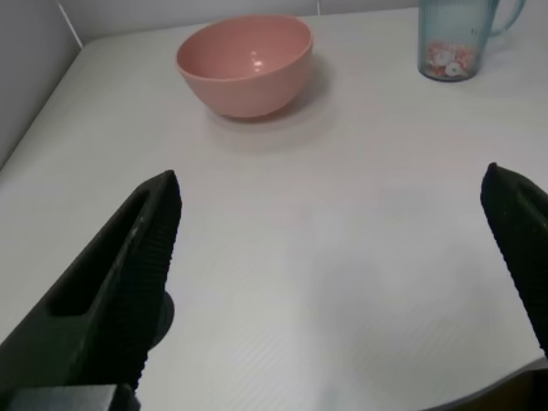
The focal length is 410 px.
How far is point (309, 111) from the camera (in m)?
0.456
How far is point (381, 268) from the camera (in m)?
0.305
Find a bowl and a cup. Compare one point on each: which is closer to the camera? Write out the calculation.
Bowl: at (246, 64), depth ≈ 50.1 cm
Cup: at (458, 24), depth ≈ 41.1 cm
Compare the depths: 41.1 < 50.1
Closer: cup
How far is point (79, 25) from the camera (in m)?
0.663
